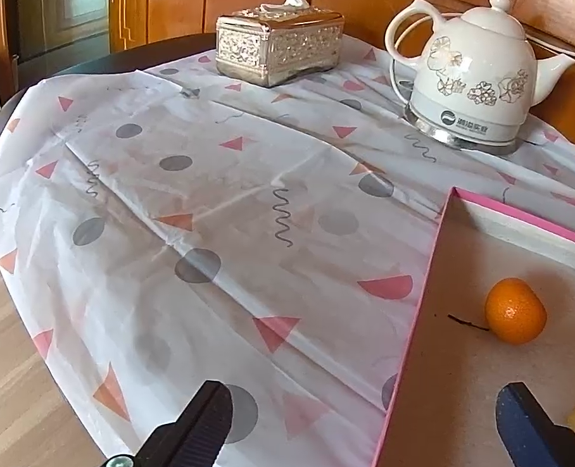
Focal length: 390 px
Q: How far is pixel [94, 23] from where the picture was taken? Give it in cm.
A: 310.9 centimetres, roughly.
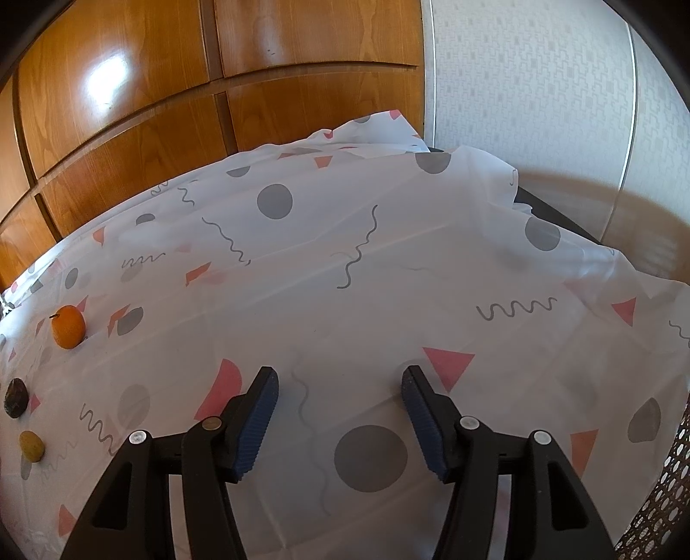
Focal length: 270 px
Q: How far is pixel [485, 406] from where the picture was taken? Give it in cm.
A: 10.3 centimetres, roughly.
